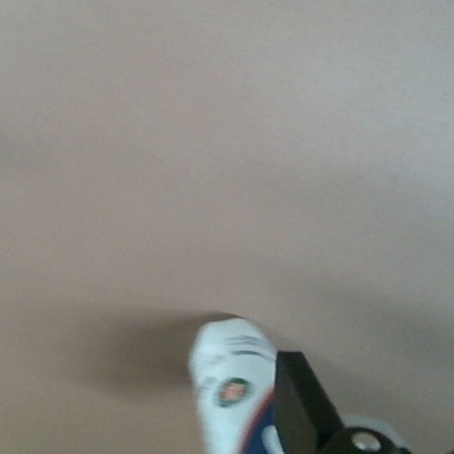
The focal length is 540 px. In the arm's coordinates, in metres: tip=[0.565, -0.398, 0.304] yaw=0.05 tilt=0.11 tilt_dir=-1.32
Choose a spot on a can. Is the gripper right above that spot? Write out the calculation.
Can: at (235, 416)
Where the gripper would land: (132, 182)
Gap right in the image ≈ 0.069 m
Gap up in the image ≈ -0.141 m
Image right, in the arm's axes = (cos(yaw), sin(yaw)) = (cos(0.05), sin(0.05)) = (0.999, 0.050)
Image up, in the arm's axes = (-sin(yaw), cos(yaw)) = (-0.050, 0.999)
Move = gap right × image right + gap up × image up = 0.069 × (0.999, 0.050) + (-0.141) × (-0.050, 0.999) = (0.076, -0.137) m
Target = tip + move = (0.565, -0.398) + (0.076, -0.137) = (0.641, -0.535) m
Length of the move = √(0.076² + (-0.137)²) = 0.157 m
Lined up (within 0.02 m)? 0.157 ≥ 0.02, so no
